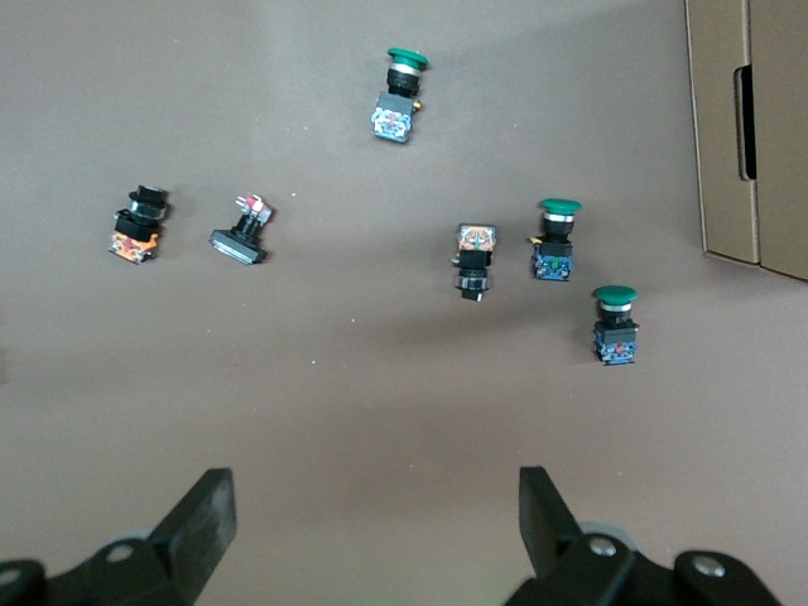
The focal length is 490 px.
Looking at this photo, what's the depth of the cardboard box @ x=751, y=126? Use a full sentence.
=> The cardboard box @ x=751, y=126 appears at a camera distance of 38.7 cm.
How far should you strafe to line up with the cardboard box @ x=751, y=126? Use a full sentence.
=> The left/right gap between the gripper fingers and the cardboard box @ x=751, y=126 measures 28.9 cm right.
vertical distance from gripper axis to the cardboard box @ x=751, y=126 (end-effector frame)? Use a full sentence.
=> Viewed through the wrist-mounted camera, the cardboard box @ x=751, y=126 is displaced vertically from the gripper's boresight by 17.5 cm up.
